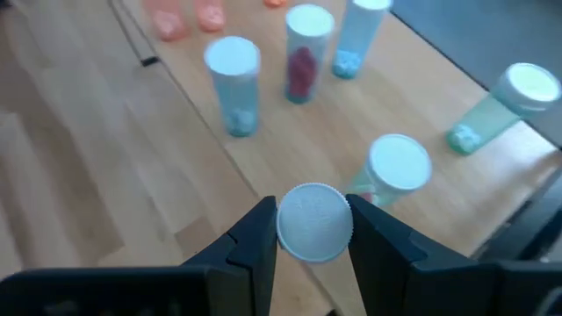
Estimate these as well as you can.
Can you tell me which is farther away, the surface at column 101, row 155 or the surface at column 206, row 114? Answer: The surface at column 101, row 155
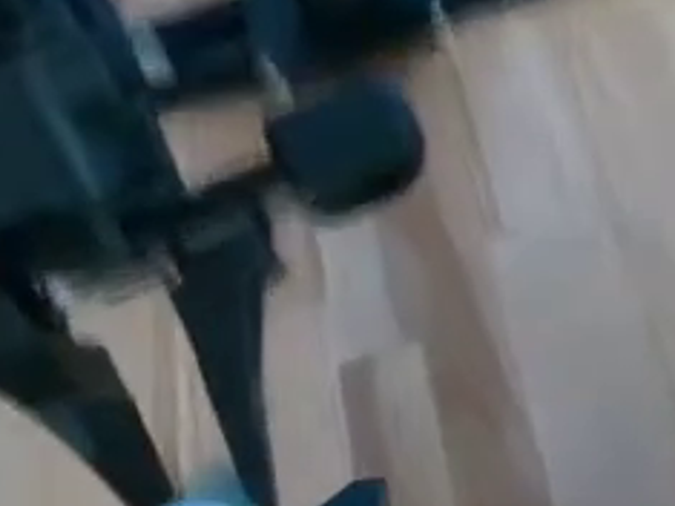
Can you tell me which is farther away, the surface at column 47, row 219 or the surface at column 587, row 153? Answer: The surface at column 587, row 153
